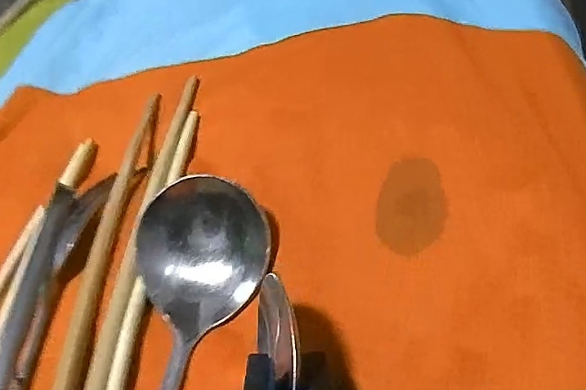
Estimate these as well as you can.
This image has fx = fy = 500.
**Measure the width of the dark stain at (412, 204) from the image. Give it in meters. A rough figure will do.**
about 0.02 m

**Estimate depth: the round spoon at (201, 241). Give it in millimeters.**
about 146 mm

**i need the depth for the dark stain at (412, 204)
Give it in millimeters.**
about 139 mm

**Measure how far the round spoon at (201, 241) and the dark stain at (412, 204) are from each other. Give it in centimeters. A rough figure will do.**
about 6 cm

